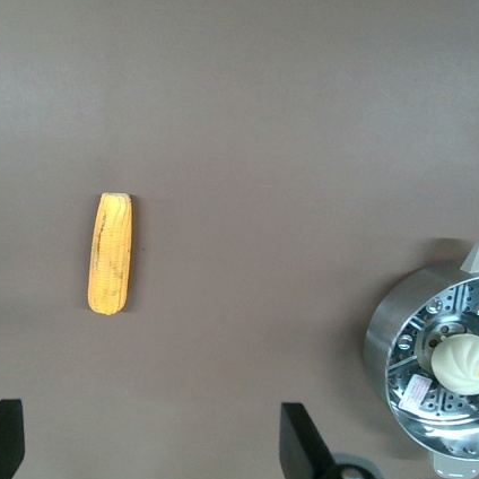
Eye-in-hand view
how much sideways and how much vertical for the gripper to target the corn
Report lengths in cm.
left: 7.4 cm and up: 4.9 cm
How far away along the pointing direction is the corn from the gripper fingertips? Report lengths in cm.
38.0 cm
